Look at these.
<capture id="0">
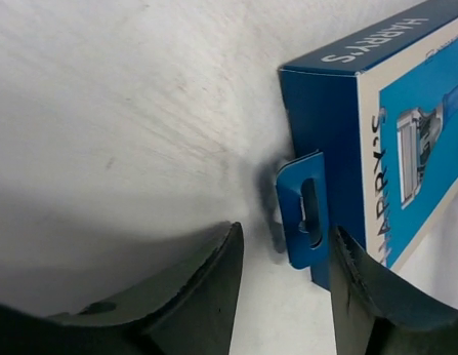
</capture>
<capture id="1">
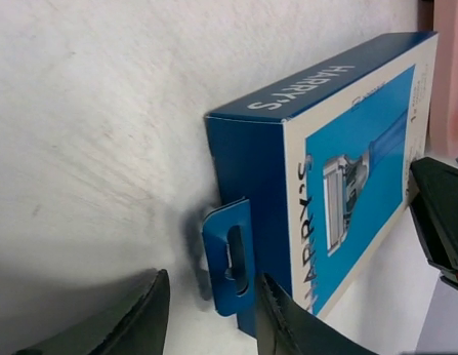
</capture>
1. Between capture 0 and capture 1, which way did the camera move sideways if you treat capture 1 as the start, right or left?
left
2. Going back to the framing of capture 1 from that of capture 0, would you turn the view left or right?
right
